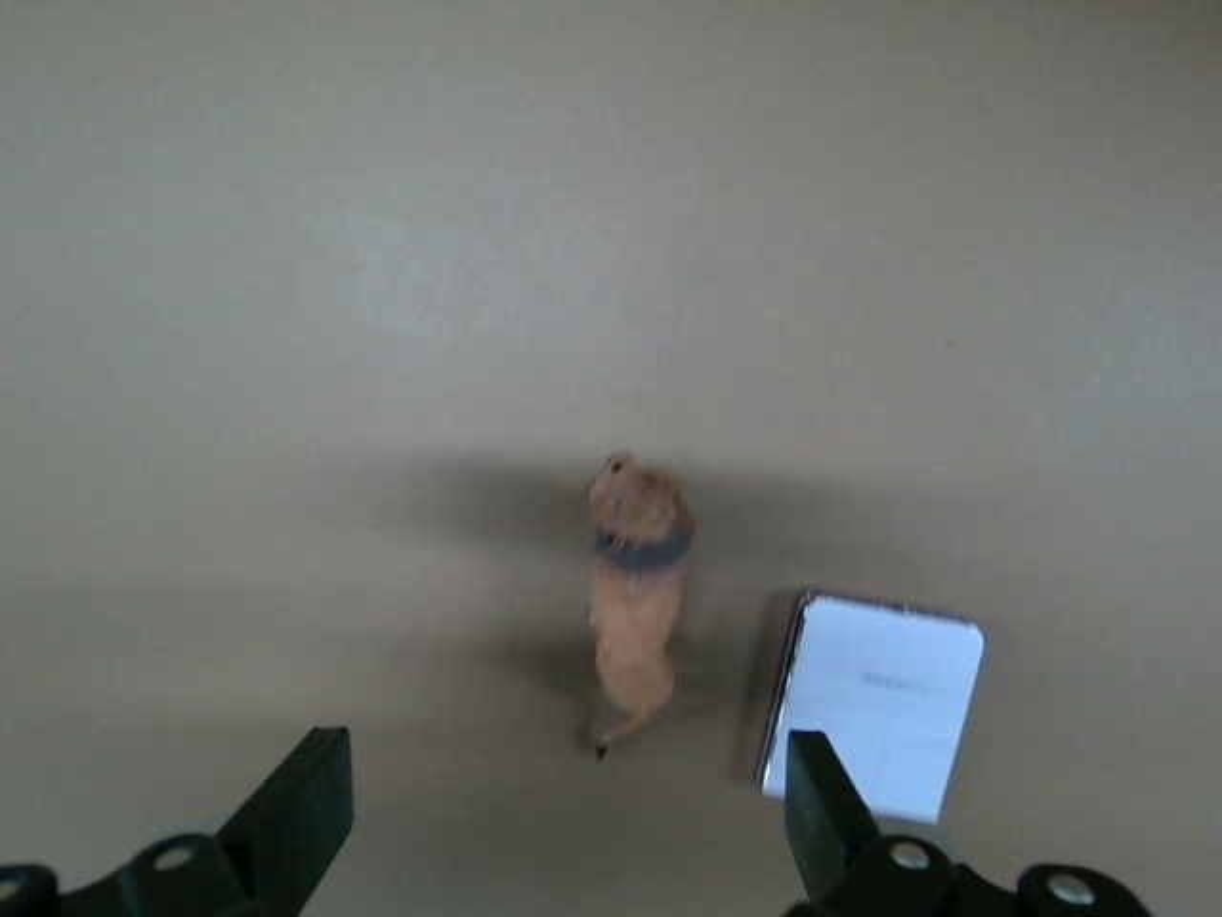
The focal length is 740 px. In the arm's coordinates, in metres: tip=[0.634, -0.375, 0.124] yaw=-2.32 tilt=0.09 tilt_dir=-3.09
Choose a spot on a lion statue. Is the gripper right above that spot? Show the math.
Lion statue: pixel (634, 598)
Spot straight below the gripper: (569, 573)
Offset right in the picture ≈ 0.022 m
Offset up in the picture ≈ 0.009 m, ignoring height (the point only appears below the landing spot because of the viewpoint)
Picture right, in the arm's axes = (cos(yaw), sin(yaw)) = (cos(-2.32), sin(-2.32)) = (-0.681, -0.732)
Picture up, in the arm's axes = (-sin(yaw), cos(yaw)) = (0.732, -0.681)
Move = offset right · picture right + offset up · picture up = 0.022 · (-0.681, -0.732) + 0.009 · (0.732, -0.681) = (-0.008, -0.022) m
Target = tip + move = (0.634, -0.375) + (-0.008, -0.022) = (0.626, -0.397) m
Length of the move = √((-0.008)² + (-0.022)²) = 0.023 m
Lined up (within 0.02 m)? 0.023 ≥ 0.02, so no
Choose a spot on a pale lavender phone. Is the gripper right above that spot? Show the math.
Pale lavender phone: pixel (877, 709)
Spot straight below the gripper: (569, 573)
Offset right in the picture ≈ 0.123 m
Offset up in the picture ≈ -0.059 m
Picture right, in the arm's axes = (cos(yaw), sin(yaw)) = (cos(-2.32), sin(-2.32)) = (-0.681, -0.732)
Picture up, in the arm's axes = (-sin(yaw), cos(yaw)) = (0.732, -0.681)
Move = offset right · picture right + offset up · picture up = 0.123 · (-0.681, -0.732) + (-0.059) · (0.732, -0.681) = (-0.127, -0.050) m
Target = tip + move = (0.634, -0.375) + (-0.127, -0.050) = (0.507, -0.425) m
Length of the move = √((-0.127)² + (-0.050)²) = 0.136 m
Lined up (within 0.02 m)? 0.136 ≥ 0.02, so no
